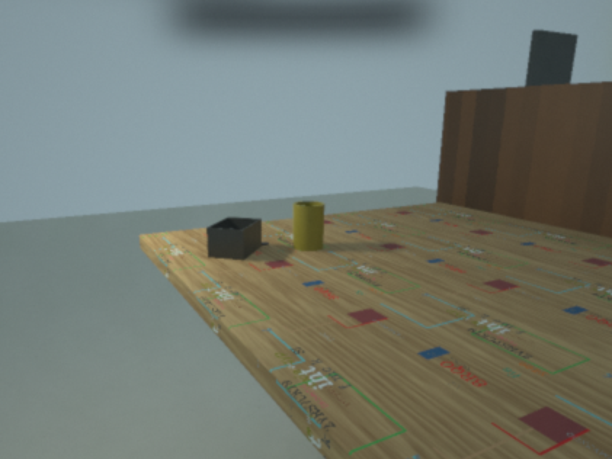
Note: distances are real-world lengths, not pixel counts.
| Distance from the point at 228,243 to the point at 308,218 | 15 centimeters |
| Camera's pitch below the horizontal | 13° |
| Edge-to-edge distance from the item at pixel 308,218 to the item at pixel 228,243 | 6 centimeters |
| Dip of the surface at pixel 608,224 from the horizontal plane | 90° |
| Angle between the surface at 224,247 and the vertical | 0° |
